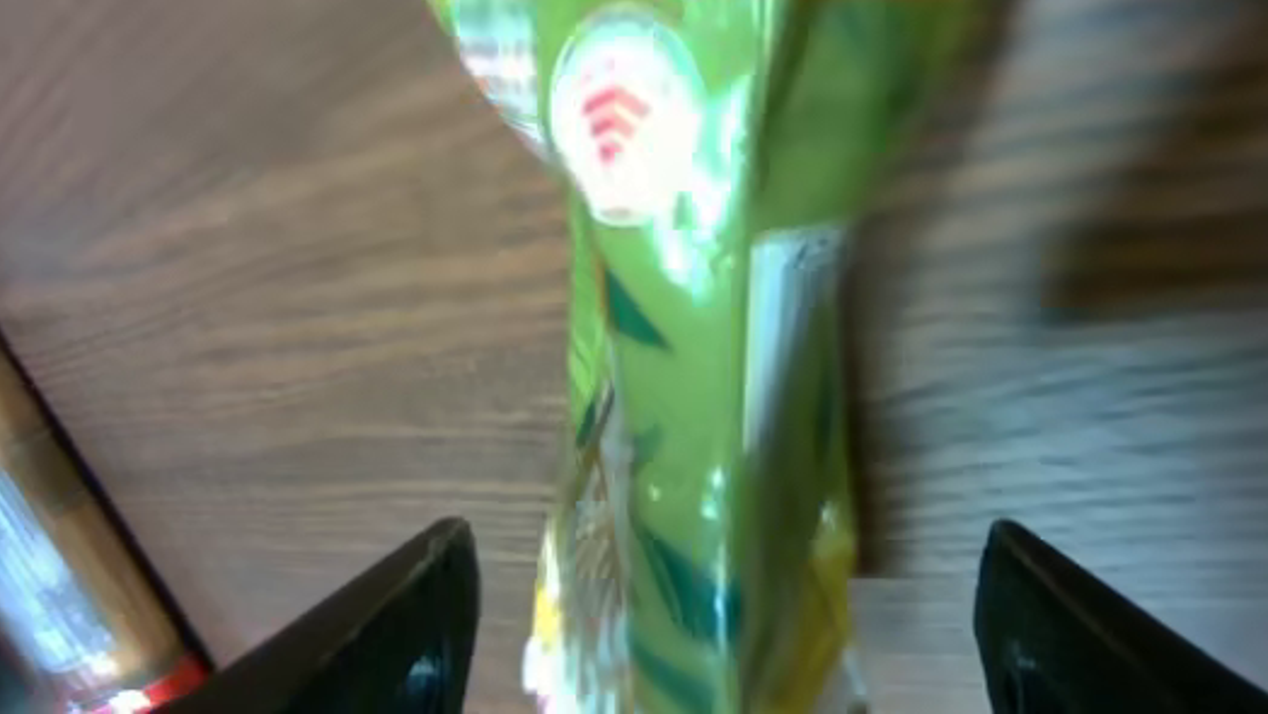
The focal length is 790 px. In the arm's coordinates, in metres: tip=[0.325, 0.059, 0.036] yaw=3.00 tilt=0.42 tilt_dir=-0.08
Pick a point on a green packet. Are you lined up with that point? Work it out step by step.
Green packet: pixel (681, 327)
Going straight down, the gripper lands at: (746, 523)
Gap right in the picture ≈ -0.009 m
Gap up in the picture ≈ 0.026 m
Picture right, in the arm's axes = (cos(yaw), sin(yaw)) = (cos(3.00), sin(3.00)) = (-0.990, 0.141)
Picture up, in the arm's axes = (-sin(yaw), cos(yaw)) = (-0.141, -0.990)
Move = gap right * picture right + gap up * picture up = -0.009 * (-0.990, 0.141) + 0.026 * (-0.141, -0.990) = (0.005, -0.027) m
Target = tip + move = (0.325, 0.059) + (0.005, -0.027) = (0.330, 0.032) m
Distance to move = sqrt(0.005^2 + (-0.027)^2) = 0.027 m
Lined up (within 0.02 m)? 0.027 >= 0.02, so no
